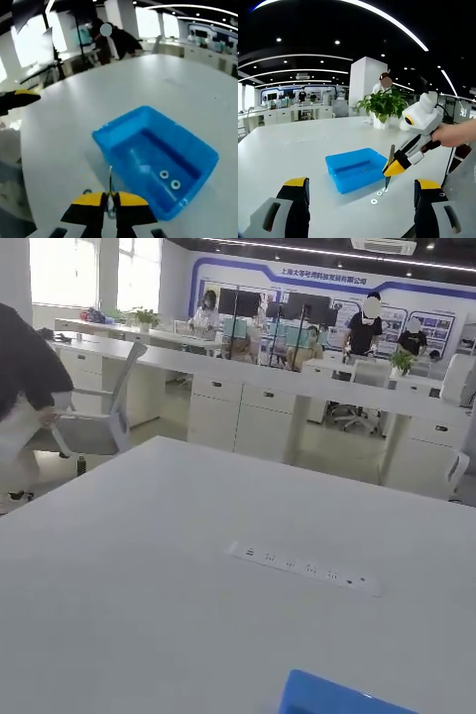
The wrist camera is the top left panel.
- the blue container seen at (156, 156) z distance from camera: 209 millimeters
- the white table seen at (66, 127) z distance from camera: 307 millimeters
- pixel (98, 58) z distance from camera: 2229 millimeters
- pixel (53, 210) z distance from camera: 140 millimeters
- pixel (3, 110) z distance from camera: 149 millimeters
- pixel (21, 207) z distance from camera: 132 millimeters
